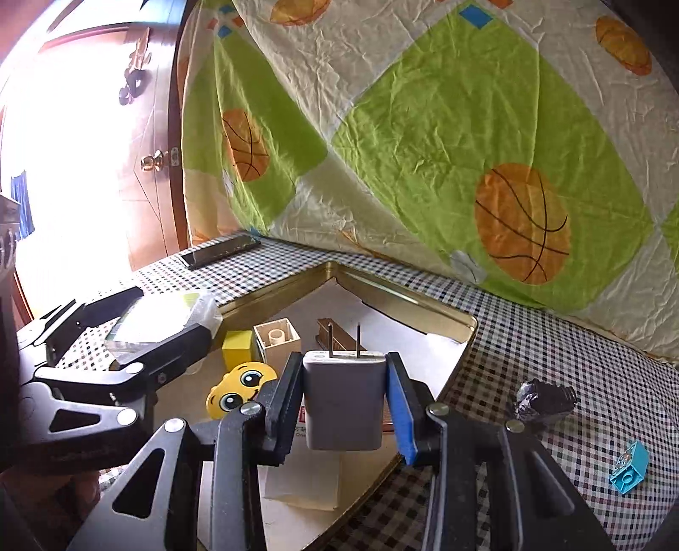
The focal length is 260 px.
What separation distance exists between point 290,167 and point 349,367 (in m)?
0.424

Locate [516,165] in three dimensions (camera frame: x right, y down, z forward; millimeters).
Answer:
(221, -161, 248)

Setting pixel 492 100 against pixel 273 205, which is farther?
pixel 273 205

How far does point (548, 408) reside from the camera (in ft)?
0.478

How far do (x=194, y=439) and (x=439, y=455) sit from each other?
0.072 metres

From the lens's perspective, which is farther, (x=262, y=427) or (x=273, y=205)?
(x=273, y=205)

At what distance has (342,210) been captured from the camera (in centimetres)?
43.0

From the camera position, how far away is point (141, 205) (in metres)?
0.713

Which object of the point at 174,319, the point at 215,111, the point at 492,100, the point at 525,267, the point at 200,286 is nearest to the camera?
the point at 174,319

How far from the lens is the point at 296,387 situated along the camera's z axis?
0.095 m

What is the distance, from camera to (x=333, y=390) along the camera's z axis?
104mm

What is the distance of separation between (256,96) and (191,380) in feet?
1.621

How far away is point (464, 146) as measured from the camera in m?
0.273

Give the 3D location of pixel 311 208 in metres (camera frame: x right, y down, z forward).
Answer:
(-0.057, -0.150, 0.451)

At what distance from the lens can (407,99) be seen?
277 mm

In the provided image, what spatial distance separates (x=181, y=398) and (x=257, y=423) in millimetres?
162

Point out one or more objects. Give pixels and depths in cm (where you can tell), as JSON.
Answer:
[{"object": "table", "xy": [552, 339], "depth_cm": 26.9}, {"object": "gold tin tray", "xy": [408, 297], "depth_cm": 27.8}, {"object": "small blue block", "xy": [630, 466]}]

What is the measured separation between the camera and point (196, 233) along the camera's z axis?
1.971 feet
